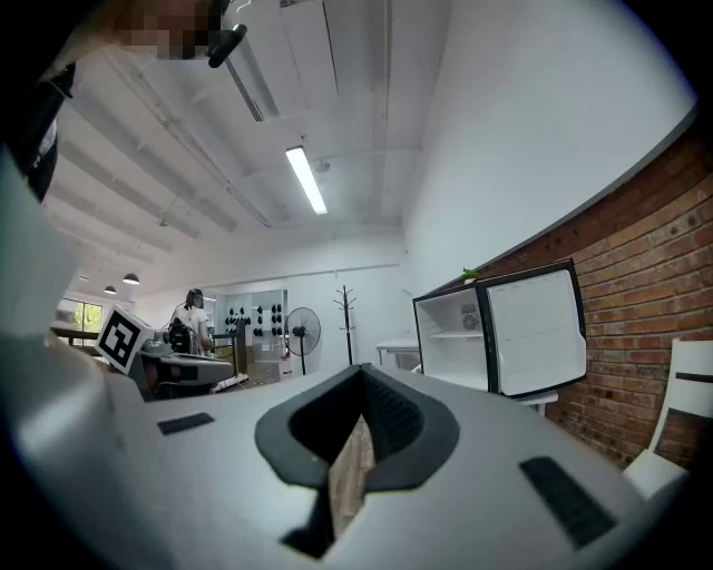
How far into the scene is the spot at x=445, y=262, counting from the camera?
around 67.8 inches
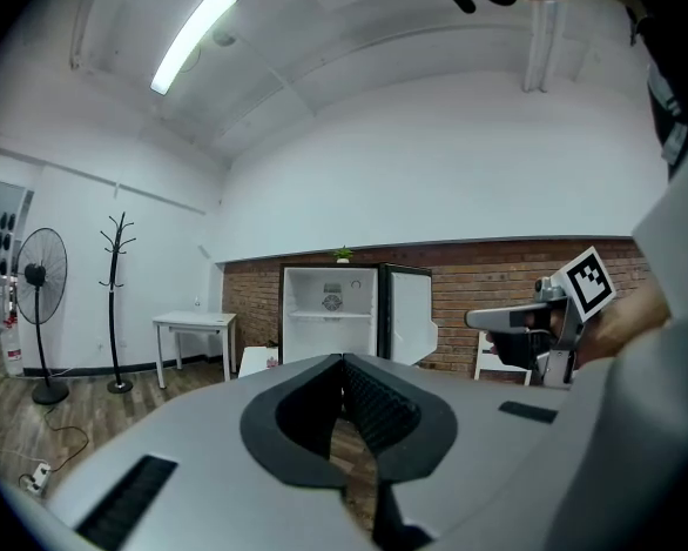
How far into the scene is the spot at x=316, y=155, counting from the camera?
around 58.5 inches
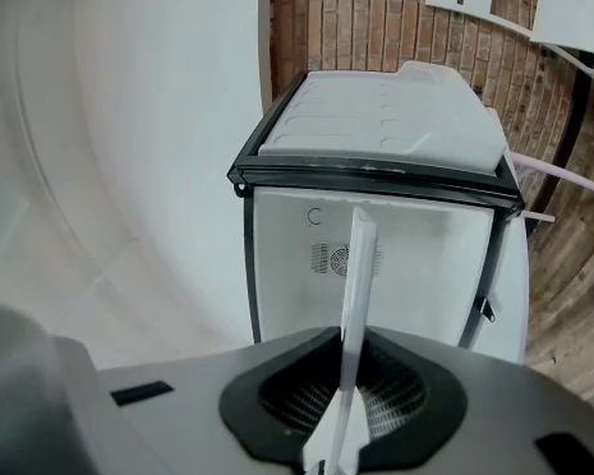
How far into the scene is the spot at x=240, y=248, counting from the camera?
around 47.8 inches
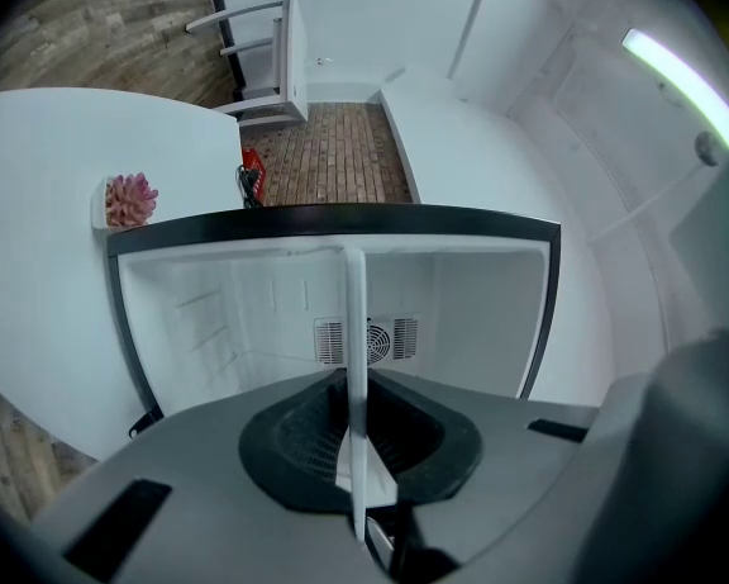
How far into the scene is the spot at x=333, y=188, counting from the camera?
around 40.3 inches
